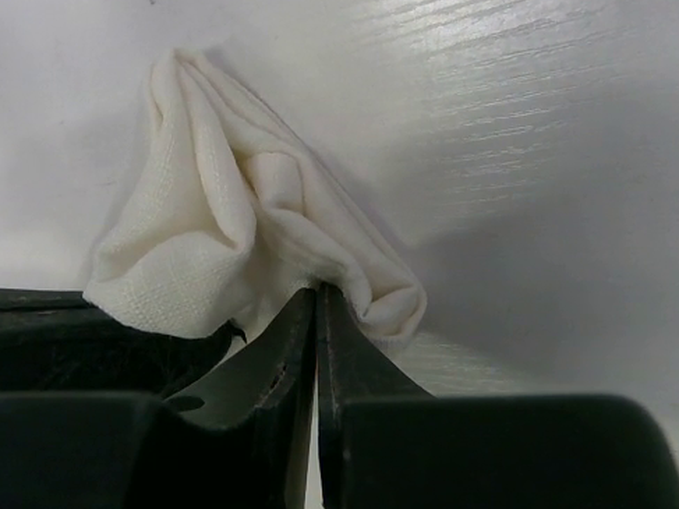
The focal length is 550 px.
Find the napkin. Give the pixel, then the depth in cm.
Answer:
(216,239), 12.7 cm

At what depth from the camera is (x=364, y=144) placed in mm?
128

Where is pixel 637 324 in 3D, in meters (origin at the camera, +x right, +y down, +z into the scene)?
(0.061, 0.014, 0.113)

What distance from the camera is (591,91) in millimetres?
99

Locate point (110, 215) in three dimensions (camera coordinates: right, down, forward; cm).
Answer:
(-7.8, -1.3, 18.7)

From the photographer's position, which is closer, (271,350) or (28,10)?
(271,350)

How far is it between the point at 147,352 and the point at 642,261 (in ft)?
0.362

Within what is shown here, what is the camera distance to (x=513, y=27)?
101 mm

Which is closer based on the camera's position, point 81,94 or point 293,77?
point 293,77

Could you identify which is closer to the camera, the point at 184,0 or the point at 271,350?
the point at 271,350

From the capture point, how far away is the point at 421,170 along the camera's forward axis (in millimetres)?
123

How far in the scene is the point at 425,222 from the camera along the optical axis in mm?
128

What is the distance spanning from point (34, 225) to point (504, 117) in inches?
7.69

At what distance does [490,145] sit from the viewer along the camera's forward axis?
113mm

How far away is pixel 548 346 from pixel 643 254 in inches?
1.20

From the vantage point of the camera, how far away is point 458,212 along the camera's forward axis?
123mm

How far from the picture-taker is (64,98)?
0.179 metres

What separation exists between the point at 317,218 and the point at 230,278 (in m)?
0.027
